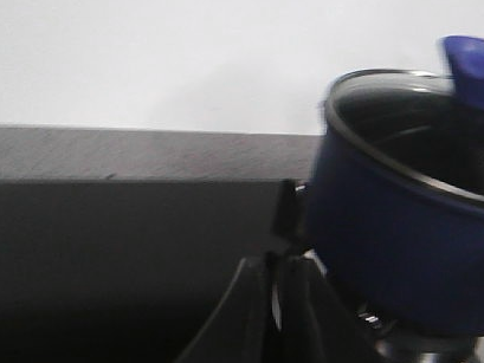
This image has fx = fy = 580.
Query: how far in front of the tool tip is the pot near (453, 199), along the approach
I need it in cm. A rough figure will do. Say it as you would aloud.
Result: Fourteen centimetres
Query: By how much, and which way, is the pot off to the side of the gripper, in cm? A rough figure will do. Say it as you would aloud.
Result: Right: eight centimetres
